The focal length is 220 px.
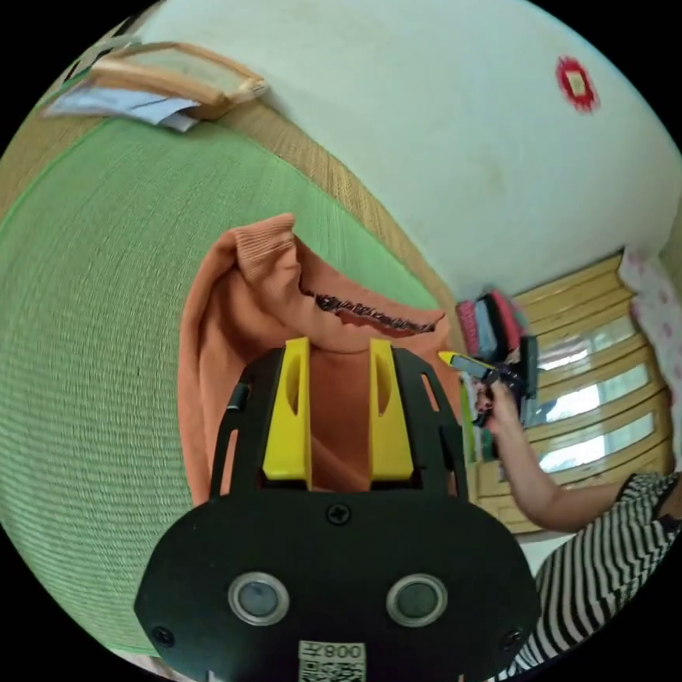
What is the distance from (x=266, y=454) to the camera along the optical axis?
0.210 ft

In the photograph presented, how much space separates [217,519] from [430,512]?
56 millimetres

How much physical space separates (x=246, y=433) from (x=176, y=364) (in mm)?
85

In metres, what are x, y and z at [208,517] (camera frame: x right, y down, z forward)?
(-0.035, 0.047, 0.040)

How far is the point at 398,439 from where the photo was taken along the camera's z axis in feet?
0.229

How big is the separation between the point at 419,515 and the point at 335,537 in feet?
0.073

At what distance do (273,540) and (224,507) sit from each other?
0.017 m

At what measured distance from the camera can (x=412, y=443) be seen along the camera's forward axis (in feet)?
0.225

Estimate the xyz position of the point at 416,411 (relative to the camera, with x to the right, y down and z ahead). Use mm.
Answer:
(29, 27, 79)

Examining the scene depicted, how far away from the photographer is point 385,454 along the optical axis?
0.216 ft

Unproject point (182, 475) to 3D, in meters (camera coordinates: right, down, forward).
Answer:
(-0.093, 0.078, 0.093)

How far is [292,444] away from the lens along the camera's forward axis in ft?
0.222

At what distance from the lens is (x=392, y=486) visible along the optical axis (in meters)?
0.060

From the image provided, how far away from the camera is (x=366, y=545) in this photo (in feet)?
0.125

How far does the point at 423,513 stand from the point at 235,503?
1.98 inches

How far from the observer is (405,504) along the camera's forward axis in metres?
0.047

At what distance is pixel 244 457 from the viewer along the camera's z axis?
6.2 cm

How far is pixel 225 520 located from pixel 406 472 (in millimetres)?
55
